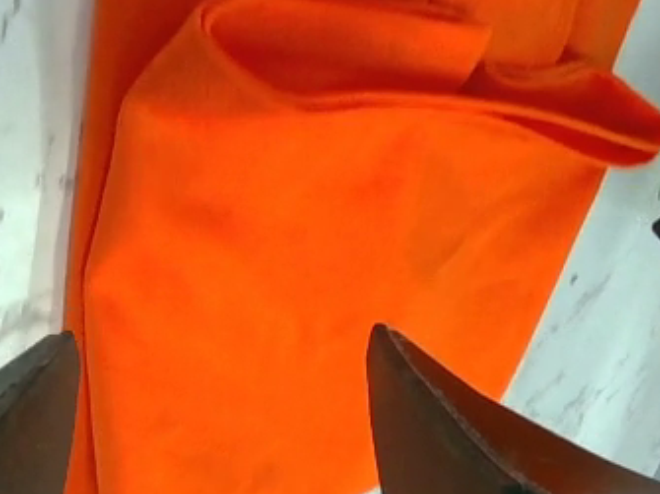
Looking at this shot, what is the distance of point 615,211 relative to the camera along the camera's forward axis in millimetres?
421

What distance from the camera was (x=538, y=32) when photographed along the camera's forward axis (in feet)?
0.847

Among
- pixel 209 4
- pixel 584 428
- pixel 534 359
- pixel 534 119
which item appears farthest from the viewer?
pixel 584 428

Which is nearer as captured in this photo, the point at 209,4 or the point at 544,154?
the point at 209,4

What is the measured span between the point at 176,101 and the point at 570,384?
382 mm

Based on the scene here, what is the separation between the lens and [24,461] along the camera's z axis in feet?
0.339

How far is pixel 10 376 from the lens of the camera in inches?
4.34

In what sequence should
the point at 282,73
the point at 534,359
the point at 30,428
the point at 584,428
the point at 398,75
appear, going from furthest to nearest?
the point at 584,428
the point at 534,359
the point at 398,75
the point at 282,73
the point at 30,428

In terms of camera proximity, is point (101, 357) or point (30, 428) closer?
point (30, 428)

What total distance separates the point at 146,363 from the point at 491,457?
0.130 m

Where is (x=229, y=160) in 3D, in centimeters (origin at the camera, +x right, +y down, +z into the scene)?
(-2.6, -2.2, 19.3)

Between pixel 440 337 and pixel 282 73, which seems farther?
pixel 440 337

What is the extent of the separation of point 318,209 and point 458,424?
128 mm

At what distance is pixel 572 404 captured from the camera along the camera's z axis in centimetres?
50.8

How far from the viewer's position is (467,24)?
0.719ft

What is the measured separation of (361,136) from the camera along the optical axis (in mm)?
220

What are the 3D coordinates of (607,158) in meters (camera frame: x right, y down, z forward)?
(0.095, -0.031, 0.282)

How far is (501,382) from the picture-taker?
361 millimetres

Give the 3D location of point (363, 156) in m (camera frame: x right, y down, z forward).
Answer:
(0.009, -0.026, 0.225)

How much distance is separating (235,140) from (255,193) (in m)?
0.018

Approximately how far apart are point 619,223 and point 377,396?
32.4 centimetres

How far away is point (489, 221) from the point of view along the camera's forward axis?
0.986 feet

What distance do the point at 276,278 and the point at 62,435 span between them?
0.103 m
